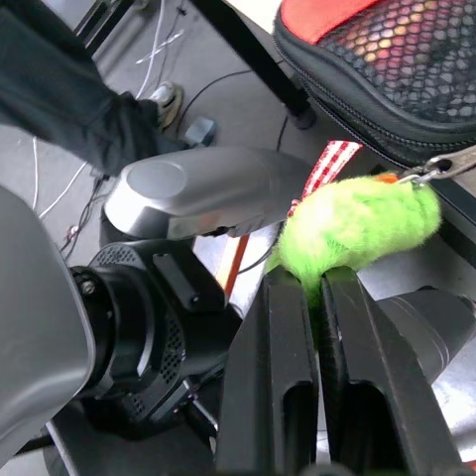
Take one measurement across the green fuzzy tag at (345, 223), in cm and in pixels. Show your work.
True size ≈ 2.1 cm
Edge pixels: (323, 185), (368, 263)
Size in the image = √((368 − 323)² + (263 − 185)²) = 90 px
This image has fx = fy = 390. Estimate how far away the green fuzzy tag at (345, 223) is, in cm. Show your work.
Depth = focal length × true size / size in the image = 390 × 2.1 / 90 = 9.1 cm
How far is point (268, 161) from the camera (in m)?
0.43
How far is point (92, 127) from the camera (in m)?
0.90
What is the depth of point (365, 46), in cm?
15.6
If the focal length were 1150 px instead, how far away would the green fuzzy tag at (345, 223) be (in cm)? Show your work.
Depth = focal length × true size / size in the image = 1150 × 2.1 / 90 = 26.8 cm
